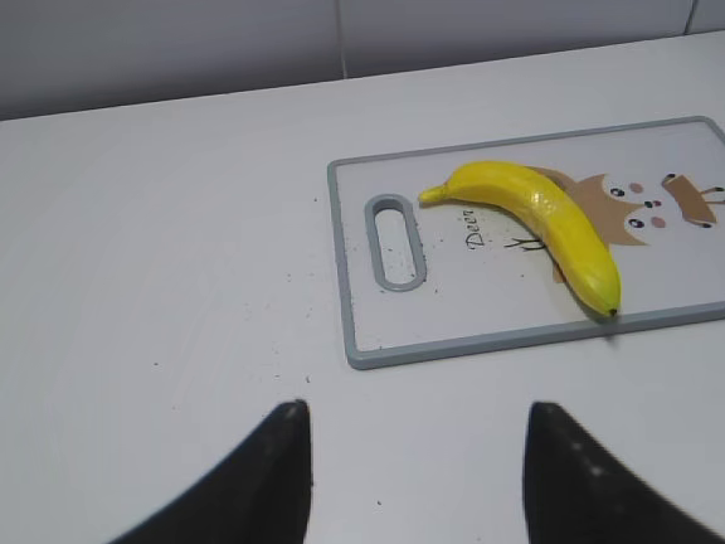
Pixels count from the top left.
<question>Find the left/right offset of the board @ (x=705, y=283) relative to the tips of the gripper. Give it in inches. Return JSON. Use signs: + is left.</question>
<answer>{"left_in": -8.6}</answer>
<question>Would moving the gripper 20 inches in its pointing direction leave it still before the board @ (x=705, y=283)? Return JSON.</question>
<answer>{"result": false}</answer>
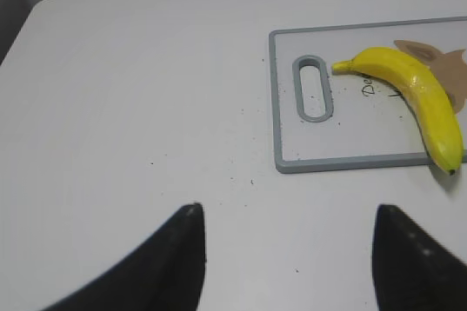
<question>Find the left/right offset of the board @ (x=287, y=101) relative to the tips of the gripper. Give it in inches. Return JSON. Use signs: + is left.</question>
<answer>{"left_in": -0.2}</answer>
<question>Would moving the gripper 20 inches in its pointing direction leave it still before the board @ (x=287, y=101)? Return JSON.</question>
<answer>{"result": false}</answer>
